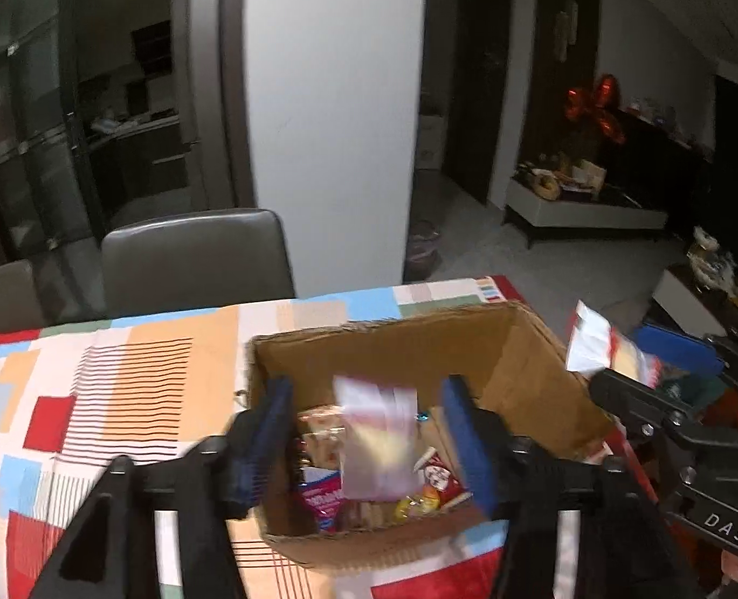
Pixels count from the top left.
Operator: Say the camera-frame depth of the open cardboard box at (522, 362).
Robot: 0.280 m
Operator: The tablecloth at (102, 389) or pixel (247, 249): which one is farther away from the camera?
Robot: pixel (247, 249)
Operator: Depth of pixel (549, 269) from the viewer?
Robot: 1.939 m
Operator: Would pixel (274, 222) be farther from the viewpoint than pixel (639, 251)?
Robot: no
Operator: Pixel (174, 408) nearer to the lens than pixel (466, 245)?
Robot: yes
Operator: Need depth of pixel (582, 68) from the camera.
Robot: 1.579 m
